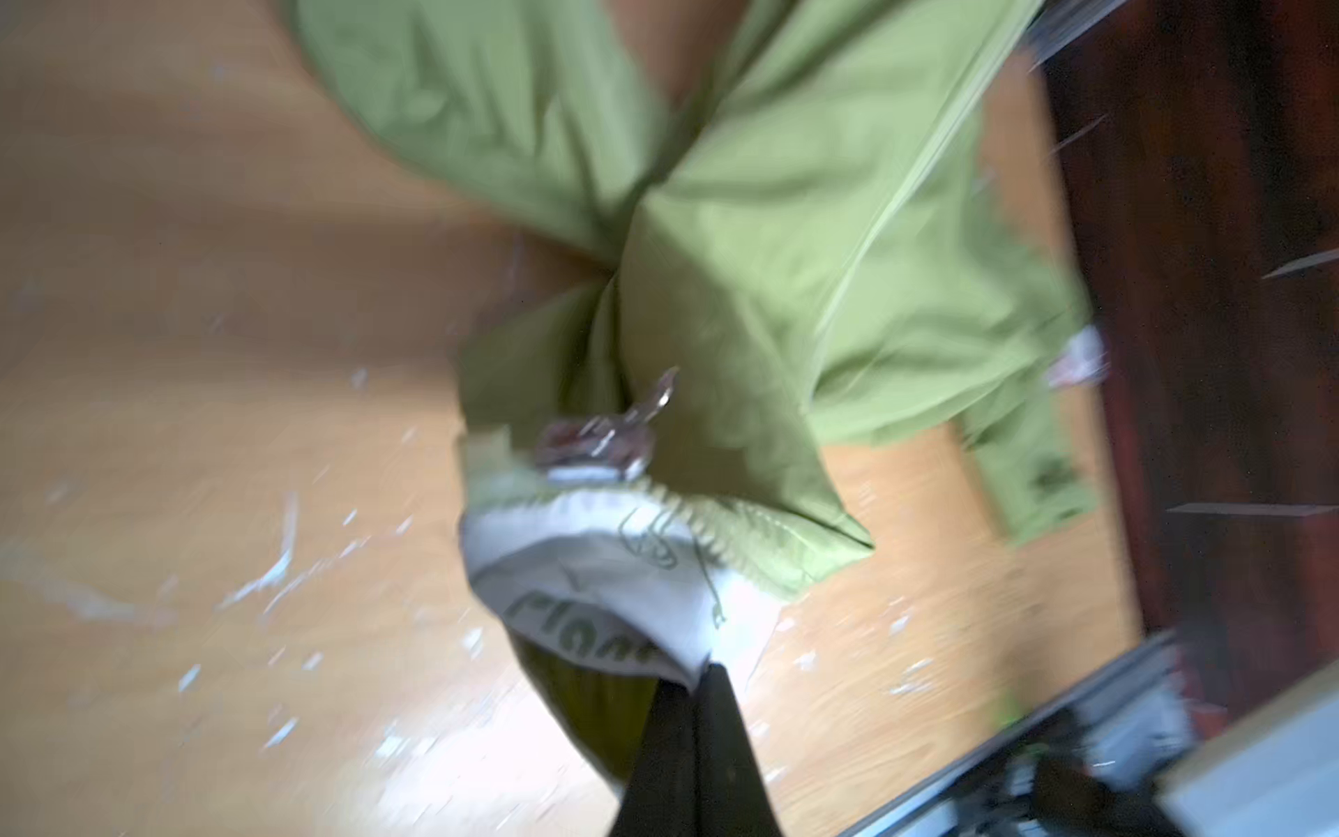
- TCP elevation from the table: 21.5 centimetres
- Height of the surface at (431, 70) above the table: 2.5 centimetres
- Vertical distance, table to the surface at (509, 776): 0.0 centimetres
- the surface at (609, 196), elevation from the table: 3.9 centimetres
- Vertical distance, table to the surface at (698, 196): 8.9 centimetres
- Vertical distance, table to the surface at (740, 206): 9.9 centimetres
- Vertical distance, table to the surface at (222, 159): 0.0 centimetres
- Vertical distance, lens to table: 30.5 centimetres
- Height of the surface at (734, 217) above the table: 9.9 centimetres
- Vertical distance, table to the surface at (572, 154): 3.7 centimetres
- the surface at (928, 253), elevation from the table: 5.3 centimetres
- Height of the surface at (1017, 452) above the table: 2.9 centimetres
